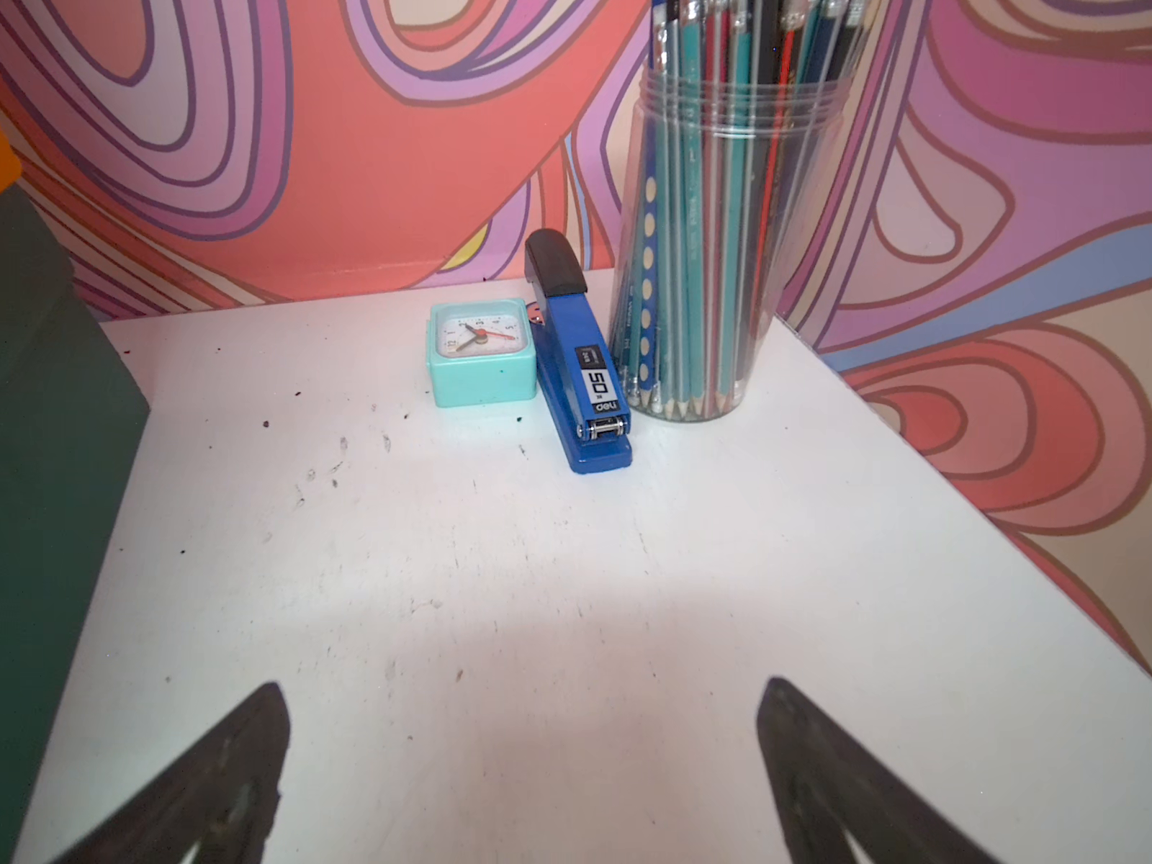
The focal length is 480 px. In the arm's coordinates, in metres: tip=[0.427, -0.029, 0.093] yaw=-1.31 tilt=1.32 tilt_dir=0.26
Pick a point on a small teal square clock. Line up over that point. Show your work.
Small teal square clock: at (480, 349)
Spot straight below the gripper: (527, 825)
Error right in the image ≈ -0.030 m
Error up in the image ≈ 0.205 m
Image right, in the arm's axes = (cos(yaw), sin(yaw)) = (cos(-1.31), sin(-1.31)) = (0.258, -0.966)
Image up, in the arm's axes = (-sin(yaw), cos(yaw)) = (0.966, 0.258)
Move = error right * image right + error up * image up = -0.030 * (0.258, -0.966) + 0.205 * (0.966, 0.258) = (0.190, 0.082) m
Target = tip + move = (0.427, -0.029) + (0.190, 0.082) = (0.617, 0.053) m
Length of the move = sqrt(0.190^2 + 0.082^2) = 0.207 m
Already lined up (within 0.02 m)? 0.207 >= 0.02, so no
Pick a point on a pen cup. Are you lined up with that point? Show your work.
Pen cup: at (730, 145)
Spot straight below the gripper: (527, 825)
Error right in the image ≈ 0.079 m
Error up in the image ≈ 0.179 m
Image right, in the arm's axes = (cos(yaw), sin(yaw)) = (cos(-1.31), sin(-1.31)) = (0.258, -0.966)
Image up, in the arm's axes = (-sin(yaw), cos(yaw)) = (0.966, 0.258)
Move = error right * image right + error up * image up = 0.079 * (0.258, -0.966) + 0.179 * (0.966, 0.258) = (0.193, -0.030) m
Target = tip + move = (0.427, -0.029) + (0.193, -0.030) = (0.620, -0.059) m
Length of the move = sqrt(0.193^2 + (-0.030)^2) = 0.195 m
Lined up (within 0.02 m)? 0.195 >= 0.02, so no
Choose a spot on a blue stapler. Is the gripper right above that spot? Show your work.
Blue stapler: at (581, 385)
Spot straight below the gripper: (527, 825)
Error right in the image ≈ 0.025 m
Error up in the image ≈ 0.164 m
Image right, in the arm's axes = (cos(yaw), sin(yaw)) = (cos(-1.31), sin(-1.31)) = (0.258, -0.966)
Image up, in the arm's axes = (-sin(yaw), cos(yaw)) = (0.966, 0.258)
Move = error right * image right + error up * image up = 0.025 * (0.258, -0.966) + 0.164 * (0.966, 0.258) = (0.165, 0.018) m
Target = tip + move = (0.427, -0.029) + (0.165, 0.018) = (0.592, -0.011) m
Length of the move = sqrt(0.165^2 + 0.018^2) = 0.166 m
Lined up (within 0.02 m)? 0.166 >= 0.02, so no
